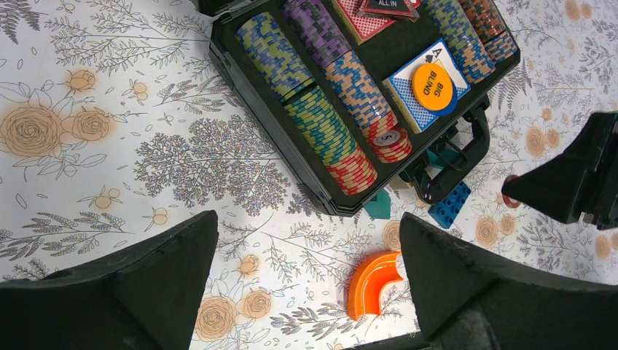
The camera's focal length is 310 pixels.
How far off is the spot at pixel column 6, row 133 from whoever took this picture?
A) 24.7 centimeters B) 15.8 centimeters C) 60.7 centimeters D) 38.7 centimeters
A)
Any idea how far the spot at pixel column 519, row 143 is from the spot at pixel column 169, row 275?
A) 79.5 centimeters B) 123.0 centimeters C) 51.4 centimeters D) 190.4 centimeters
C)
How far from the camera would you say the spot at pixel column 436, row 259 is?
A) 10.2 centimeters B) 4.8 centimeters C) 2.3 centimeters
A)
